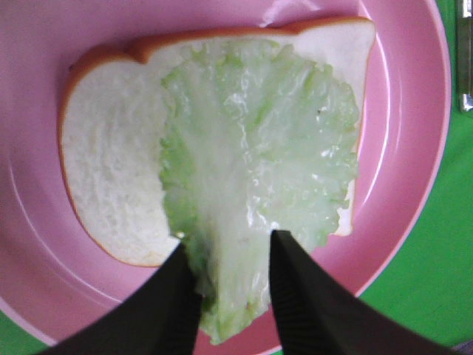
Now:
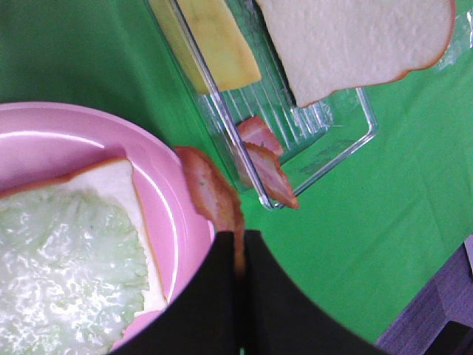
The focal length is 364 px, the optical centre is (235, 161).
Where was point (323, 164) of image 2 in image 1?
out of view
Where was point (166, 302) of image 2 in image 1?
[352, 228]
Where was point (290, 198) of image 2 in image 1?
out of view
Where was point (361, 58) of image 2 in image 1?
out of view
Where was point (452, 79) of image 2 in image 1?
out of view
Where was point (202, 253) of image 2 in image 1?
[410, 179]
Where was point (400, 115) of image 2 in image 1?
out of view
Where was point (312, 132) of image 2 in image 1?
out of view
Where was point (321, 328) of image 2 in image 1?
on the gripper
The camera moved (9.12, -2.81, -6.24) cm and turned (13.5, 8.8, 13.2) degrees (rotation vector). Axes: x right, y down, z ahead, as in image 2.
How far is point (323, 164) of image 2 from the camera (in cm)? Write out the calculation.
Same point in image 1: out of view, so can't triangulate
Depth ≈ 30.1 cm
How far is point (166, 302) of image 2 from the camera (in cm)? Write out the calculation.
Same point in image 1: (352, 228)
Lens distortion: small
Corrected for the turn = (352, 228) rotated by (-13.5, -8.8, -13.2) degrees = (321, 293)
Disparity in x = 321 − 166 = 155 px
Pixels from centre = 321 − 235 = 86 px
Depth = (focal length × move right − pixels from centre × move ahead) ÷ disparity = (364 × 9.12 − 86 × (-6.24)) ÷ 155 = (3319.68 − (-536.64)) ÷ 155 = 3856.32 ÷ 155 = 24.9 cm
